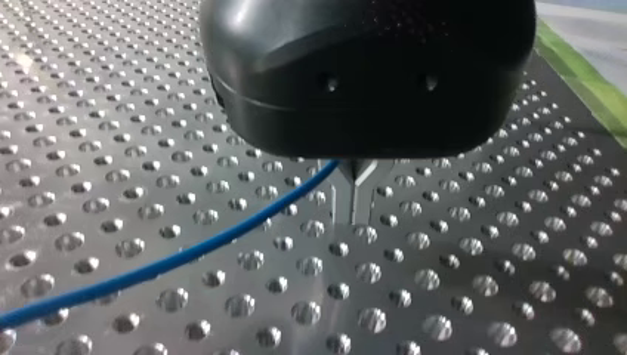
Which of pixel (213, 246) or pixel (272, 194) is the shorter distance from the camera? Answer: pixel (213, 246)
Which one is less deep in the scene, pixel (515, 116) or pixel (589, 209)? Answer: pixel (589, 209)
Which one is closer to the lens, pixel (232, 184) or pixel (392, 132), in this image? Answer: pixel (392, 132)
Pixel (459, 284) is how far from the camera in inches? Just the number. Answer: 6.0
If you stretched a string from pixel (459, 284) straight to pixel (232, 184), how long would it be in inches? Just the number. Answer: 3.8
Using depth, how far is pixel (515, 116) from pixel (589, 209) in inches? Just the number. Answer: 3.6
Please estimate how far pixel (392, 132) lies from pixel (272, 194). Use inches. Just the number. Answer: 4.1
